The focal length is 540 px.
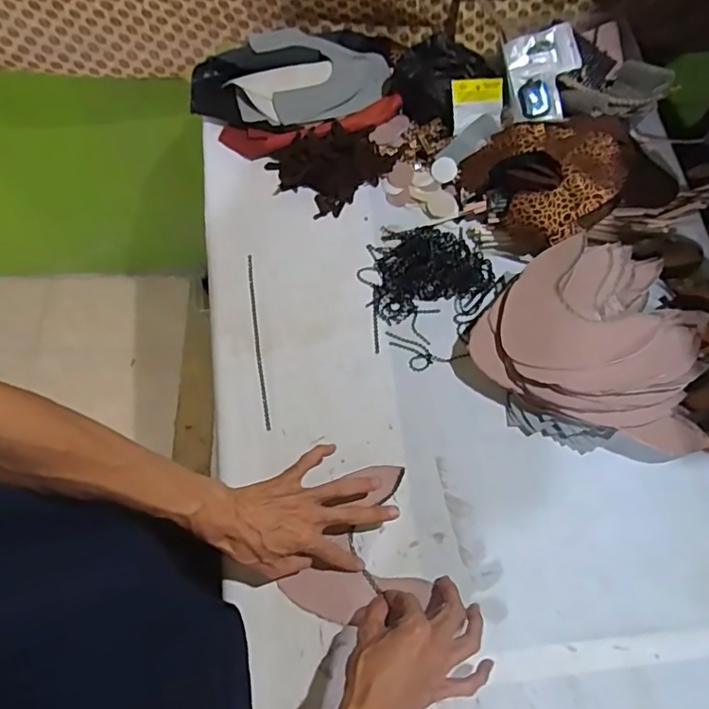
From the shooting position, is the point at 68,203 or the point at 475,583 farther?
the point at 68,203

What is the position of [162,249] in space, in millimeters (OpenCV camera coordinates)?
(-568, -311, 1601)

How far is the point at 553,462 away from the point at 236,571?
1.247 feet

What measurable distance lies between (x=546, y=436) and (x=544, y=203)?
29.3 centimetres

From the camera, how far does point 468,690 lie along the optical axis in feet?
1.628

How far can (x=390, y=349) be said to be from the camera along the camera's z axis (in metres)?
0.689

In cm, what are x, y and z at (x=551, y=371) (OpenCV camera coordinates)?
(22.0, 1.9, 60.4)

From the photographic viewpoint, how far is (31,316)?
151.0cm

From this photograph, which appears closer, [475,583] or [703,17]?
[475,583]

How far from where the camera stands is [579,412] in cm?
61.2

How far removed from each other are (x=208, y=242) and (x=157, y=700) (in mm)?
552

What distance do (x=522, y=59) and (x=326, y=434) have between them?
0.611 meters

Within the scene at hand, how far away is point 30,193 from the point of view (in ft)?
4.369

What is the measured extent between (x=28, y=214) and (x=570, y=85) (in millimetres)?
1316

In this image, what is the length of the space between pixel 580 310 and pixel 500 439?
0.176m

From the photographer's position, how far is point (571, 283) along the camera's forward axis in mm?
636

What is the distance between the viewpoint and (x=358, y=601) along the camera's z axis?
1.883 feet

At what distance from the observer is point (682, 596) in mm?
585

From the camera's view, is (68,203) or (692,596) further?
(68,203)

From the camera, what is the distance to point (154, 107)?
107.4 cm

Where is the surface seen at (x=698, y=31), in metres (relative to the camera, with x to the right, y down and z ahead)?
(0.562, -0.528, 0.886)

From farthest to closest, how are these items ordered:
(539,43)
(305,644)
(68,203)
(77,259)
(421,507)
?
(77,259), (68,203), (539,43), (421,507), (305,644)

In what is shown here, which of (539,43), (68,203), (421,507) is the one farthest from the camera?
(68,203)
